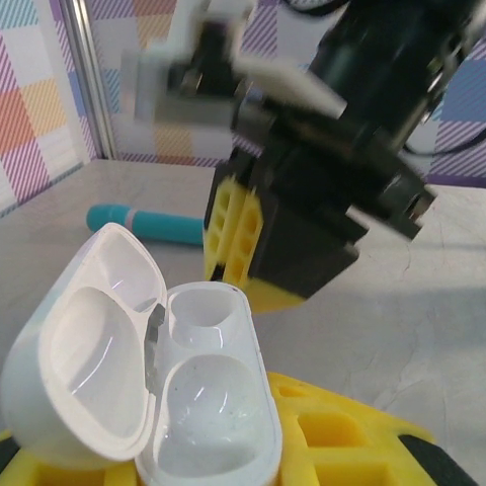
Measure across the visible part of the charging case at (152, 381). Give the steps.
Real span: about 4.4 cm
Edge pixels: (32, 317), (280, 451)
Span in the image = sqrt((280 - 32)^2 + (451 - 317)^2) = 282 px
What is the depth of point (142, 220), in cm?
51.4
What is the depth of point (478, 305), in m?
0.38
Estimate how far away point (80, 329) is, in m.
0.07
